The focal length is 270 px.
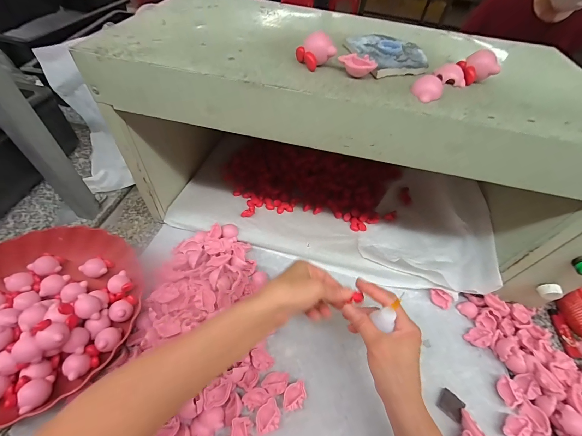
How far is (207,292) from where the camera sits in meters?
0.38

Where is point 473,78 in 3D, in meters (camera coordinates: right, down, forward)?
(0.191, -0.147, 0.280)

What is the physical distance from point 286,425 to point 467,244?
1.314 ft

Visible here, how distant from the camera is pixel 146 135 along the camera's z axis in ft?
1.23

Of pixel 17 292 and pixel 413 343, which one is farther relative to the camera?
pixel 17 292

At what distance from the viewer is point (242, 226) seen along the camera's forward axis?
482 mm

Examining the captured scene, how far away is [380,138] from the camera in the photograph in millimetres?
274

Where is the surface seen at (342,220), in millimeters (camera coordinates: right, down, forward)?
(100, 4, 512)

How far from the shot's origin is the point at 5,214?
18.29 inches

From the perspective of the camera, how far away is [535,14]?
94.1 centimetres

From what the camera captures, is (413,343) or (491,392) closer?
(413,343)

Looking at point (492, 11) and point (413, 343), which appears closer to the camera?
point (413, 343)

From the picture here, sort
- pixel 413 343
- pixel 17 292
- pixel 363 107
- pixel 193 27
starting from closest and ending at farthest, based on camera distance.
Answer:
1. pixel 363 107
2. pixel 413 343
3. pixel 193 27
4. pixel 17 292

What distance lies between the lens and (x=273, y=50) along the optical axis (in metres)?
0.30

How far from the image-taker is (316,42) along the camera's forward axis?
27.0cm

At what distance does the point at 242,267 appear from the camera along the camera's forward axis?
0.42 meters

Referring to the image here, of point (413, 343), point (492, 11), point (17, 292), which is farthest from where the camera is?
point (492, 11)

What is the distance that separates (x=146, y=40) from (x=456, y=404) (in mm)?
591

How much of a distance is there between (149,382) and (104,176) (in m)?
0.43

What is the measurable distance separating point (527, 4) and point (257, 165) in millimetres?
1192

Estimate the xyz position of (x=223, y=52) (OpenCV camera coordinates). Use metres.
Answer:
(-0.074, -0.180, 0.290)

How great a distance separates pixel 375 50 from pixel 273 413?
45.0 centimetres

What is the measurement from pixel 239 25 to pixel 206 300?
0.37m
